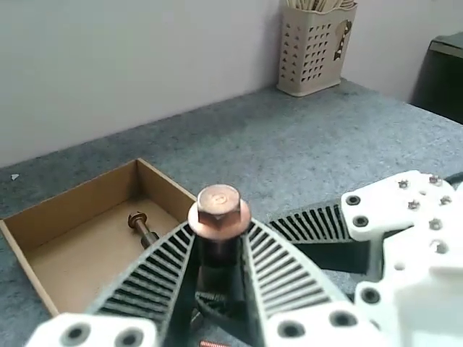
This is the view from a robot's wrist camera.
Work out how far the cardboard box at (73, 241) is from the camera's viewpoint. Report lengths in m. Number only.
0.342
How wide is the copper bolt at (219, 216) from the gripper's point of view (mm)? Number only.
20
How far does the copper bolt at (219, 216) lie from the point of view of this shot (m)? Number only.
0.110
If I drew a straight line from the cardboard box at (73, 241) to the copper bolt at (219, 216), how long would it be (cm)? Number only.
28.8
